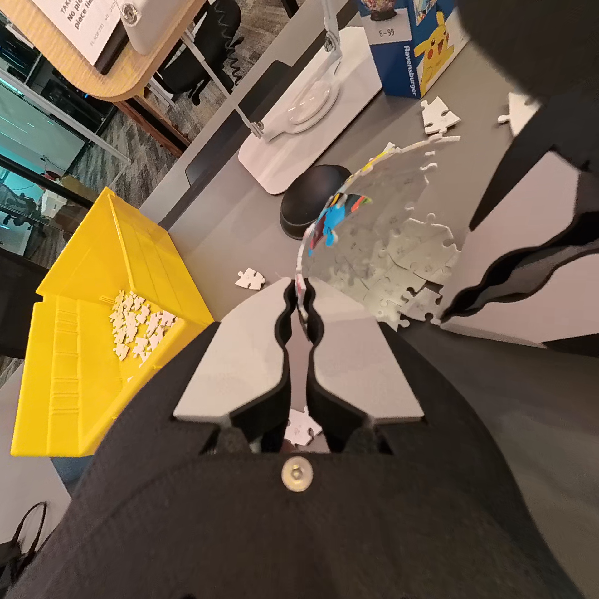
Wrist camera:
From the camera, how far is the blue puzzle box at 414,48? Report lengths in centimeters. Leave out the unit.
20.5
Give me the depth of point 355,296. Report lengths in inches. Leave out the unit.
7.1
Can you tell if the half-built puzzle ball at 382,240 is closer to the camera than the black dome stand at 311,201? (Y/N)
Y.
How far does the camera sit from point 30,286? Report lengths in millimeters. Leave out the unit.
843
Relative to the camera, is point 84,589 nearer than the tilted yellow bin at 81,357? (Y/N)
Y.
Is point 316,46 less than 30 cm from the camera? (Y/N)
N.
